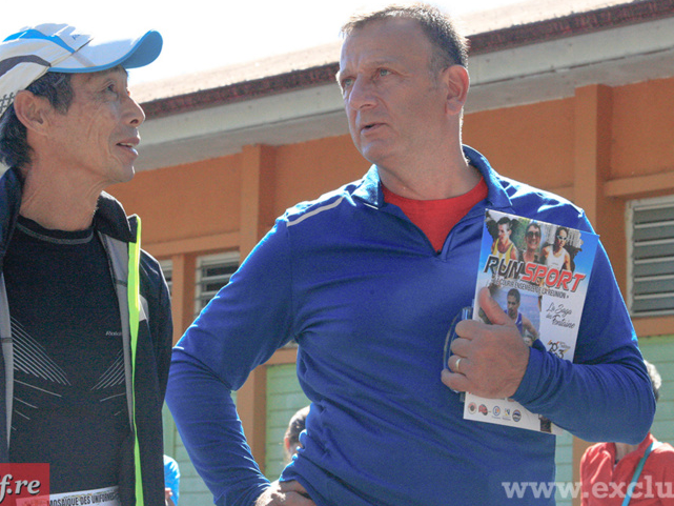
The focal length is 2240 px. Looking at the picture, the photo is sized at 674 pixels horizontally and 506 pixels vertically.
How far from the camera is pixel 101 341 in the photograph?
18.0 feet

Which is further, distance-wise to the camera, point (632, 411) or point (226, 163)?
point (226, 163)

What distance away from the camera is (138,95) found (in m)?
22.1

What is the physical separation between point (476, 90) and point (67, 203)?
1165 centimetres

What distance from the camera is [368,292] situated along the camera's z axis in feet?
19.1

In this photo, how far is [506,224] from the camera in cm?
562

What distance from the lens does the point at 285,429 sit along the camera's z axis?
768 inches

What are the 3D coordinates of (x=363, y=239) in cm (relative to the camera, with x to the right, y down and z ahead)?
(7, -4, 605)

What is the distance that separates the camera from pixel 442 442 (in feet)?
18.0

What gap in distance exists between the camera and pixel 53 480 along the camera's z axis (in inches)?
204

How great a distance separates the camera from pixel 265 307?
611cm

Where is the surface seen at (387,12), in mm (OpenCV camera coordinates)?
(147, -703, 6536)

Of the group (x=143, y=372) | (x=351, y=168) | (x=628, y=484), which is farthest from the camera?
(x=351, y=168)

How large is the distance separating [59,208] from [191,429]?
78 centimetres

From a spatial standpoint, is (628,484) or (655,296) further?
(655,296)

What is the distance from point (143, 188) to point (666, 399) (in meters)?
8.59

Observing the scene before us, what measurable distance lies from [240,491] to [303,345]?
17.0 inches

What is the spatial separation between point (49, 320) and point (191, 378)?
2.83 feet

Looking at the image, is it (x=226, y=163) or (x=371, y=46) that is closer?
(x=371, y=46)

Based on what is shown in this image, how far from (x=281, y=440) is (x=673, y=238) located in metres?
4.84

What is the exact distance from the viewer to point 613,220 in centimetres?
1642

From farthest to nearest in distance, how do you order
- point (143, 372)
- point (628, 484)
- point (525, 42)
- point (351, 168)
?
point (351, 168), point (525, 42), point (628, 484), point (143, 372)

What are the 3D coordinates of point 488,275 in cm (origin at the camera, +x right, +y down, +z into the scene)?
(38, 5, 558)
